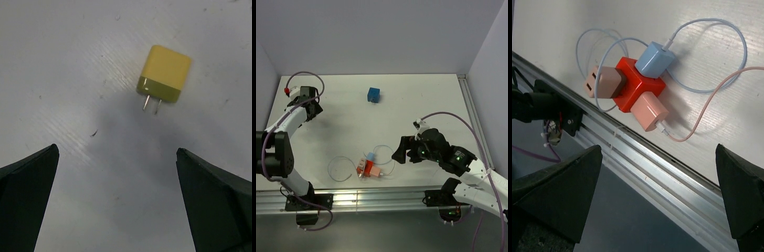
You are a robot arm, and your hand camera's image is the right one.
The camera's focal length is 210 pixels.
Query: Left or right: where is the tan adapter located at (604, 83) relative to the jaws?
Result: left
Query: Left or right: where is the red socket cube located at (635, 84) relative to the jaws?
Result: left
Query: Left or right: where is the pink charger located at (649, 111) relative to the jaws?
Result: left
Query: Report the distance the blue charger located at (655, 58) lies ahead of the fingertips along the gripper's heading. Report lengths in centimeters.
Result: about 16.4 cm
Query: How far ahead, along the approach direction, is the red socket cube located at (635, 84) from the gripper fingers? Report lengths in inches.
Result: about 5.7 in
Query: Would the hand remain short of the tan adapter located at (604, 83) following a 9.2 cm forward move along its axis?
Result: yes
